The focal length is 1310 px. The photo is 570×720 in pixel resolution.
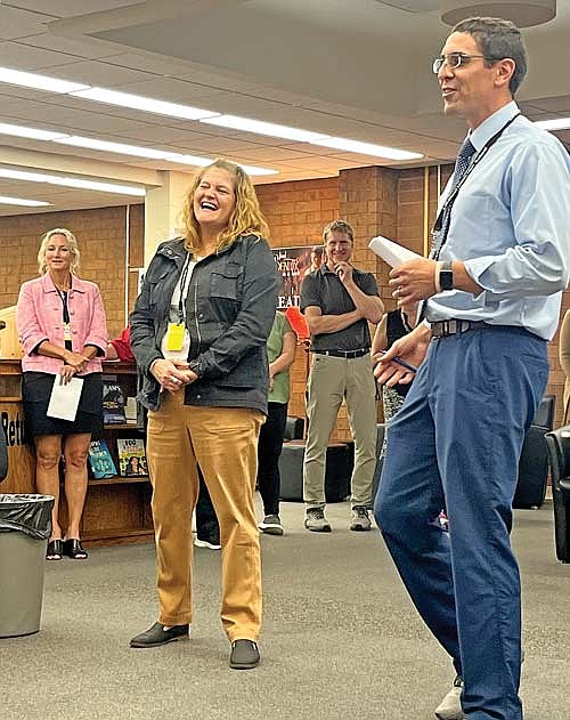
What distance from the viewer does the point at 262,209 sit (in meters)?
13.5

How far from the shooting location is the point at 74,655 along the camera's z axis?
13.8 ft

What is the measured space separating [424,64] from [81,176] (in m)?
4.07

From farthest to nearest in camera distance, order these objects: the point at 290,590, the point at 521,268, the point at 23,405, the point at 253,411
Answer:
the point at 23,405 > the point at 290,590 > the point at 253,411 > the point at 521,268

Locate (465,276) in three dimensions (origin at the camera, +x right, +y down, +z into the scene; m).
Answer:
(0.39, -0.18, 2.79)

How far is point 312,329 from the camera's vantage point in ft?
25.8

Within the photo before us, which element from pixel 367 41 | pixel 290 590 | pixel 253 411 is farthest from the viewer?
pixel 367 41

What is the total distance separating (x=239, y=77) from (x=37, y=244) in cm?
773

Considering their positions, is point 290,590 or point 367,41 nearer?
point 290,590

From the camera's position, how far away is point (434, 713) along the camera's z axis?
11.3 ft

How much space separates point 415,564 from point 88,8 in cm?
503

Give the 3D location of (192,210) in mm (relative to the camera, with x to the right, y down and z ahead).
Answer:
(-304, -489, 4281)

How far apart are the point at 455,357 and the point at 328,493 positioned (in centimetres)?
685

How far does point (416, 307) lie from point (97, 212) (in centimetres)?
1249

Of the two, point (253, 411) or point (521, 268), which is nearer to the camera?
point (521, 268)

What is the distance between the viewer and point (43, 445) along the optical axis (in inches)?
257

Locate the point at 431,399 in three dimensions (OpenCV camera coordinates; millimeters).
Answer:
(335, 91, 2994)

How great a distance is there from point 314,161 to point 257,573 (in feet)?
27.3

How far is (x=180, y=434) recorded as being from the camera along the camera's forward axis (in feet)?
13.6

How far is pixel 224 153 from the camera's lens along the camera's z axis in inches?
462

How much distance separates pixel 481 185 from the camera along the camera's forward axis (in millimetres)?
2912

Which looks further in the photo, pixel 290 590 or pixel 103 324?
pixel 103 324

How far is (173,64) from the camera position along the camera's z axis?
8367mm
